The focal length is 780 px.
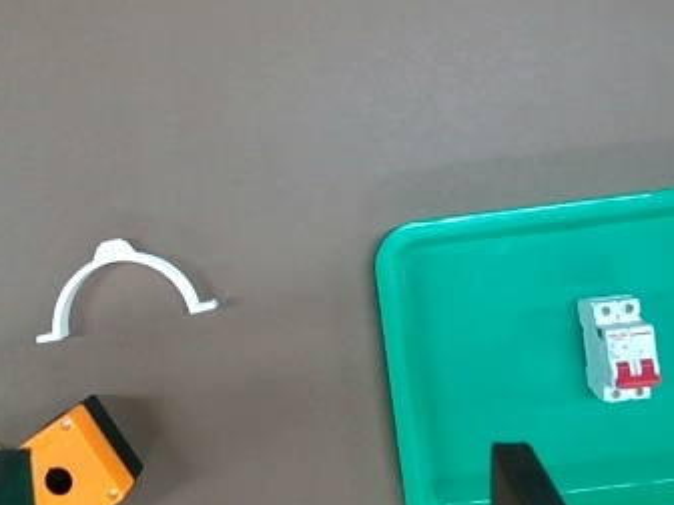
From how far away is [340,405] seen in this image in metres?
0.660

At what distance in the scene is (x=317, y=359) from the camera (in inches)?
25.86

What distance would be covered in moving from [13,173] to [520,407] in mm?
468

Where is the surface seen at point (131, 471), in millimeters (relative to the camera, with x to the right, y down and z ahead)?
(-165, 176, 637)

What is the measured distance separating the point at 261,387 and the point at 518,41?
14.10 inches

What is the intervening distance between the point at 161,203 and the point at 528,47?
33.1 cm

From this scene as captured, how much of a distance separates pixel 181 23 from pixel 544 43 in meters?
0.302

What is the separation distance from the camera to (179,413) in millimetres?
662

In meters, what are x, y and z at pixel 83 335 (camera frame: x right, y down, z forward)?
(-0.214, 0.070, 0.658)

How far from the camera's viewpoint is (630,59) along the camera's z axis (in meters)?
0.631

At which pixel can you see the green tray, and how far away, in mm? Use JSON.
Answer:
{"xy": [470, 297], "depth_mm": 649}

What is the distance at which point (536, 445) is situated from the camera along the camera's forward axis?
0.659 meters

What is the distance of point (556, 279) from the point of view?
0.647m

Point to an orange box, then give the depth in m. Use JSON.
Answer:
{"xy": [79, 467], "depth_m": 0.602}

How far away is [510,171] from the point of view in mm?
641

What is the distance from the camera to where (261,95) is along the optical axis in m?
0.638
